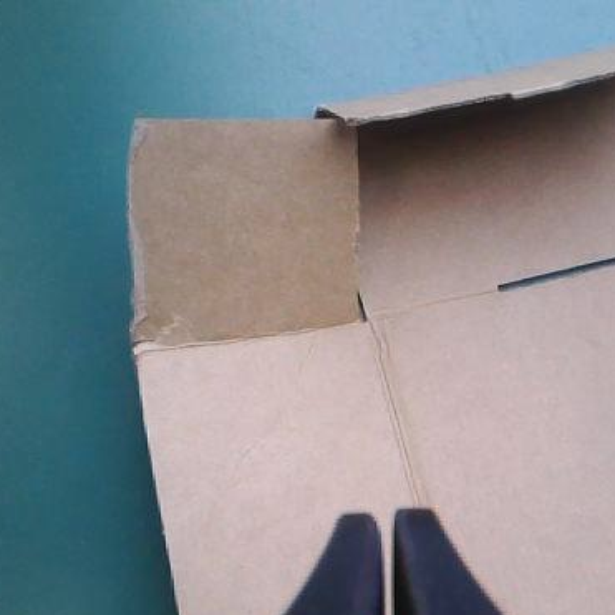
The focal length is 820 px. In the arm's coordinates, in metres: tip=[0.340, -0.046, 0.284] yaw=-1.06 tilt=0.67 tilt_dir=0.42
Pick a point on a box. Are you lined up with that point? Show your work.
Box: pixel (491, 299)
Going straight down, the gripper lands at: (350, 598)
Offset right in the image ≈ 0.063 m
Offset up in the image ≈ 0.124 m
Image right, in the arm's axes = (cos(yaw), sin(yaw)) = (cos(-1.06), sin(-1.06)) = (0.489, -0.872)
Image up, in the arm's axes = (-sin(yaw), cos(yaw)) = (0.872, 0.489)
Move = offset right × image right + offset up × image up = 0.063 × (0.489, -0.872) + 0.124 × (0.872, 0.489) = (0.139, 0.006) m
Target = tip + move = (0.340, -0.046) + (0.139, 0.006) = (0.479, -0.040) m
Distance to move = √(0.139² + 0.006²) = 0.139 m
Lined up (within 0.02 m)? 0.139 ≥ 0.02, so no
